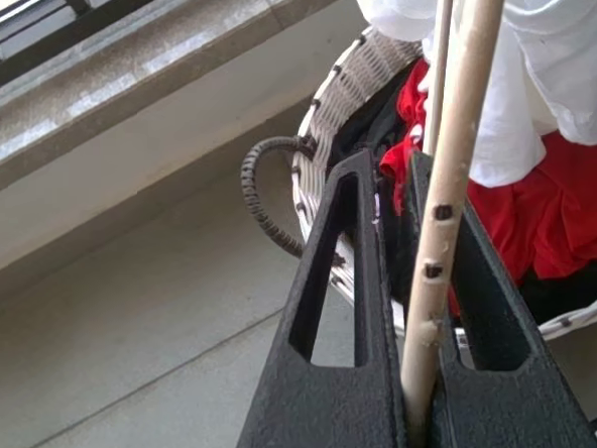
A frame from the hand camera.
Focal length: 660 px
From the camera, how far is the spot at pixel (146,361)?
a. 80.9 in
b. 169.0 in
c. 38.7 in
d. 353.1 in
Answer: c
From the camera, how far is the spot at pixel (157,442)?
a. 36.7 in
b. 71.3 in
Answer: a
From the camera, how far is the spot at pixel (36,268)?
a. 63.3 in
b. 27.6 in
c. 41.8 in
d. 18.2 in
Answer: c
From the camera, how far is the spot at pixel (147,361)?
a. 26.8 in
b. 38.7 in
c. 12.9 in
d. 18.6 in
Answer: b
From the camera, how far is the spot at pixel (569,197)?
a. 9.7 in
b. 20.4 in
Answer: b
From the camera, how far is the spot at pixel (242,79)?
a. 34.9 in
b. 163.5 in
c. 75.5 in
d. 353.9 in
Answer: a
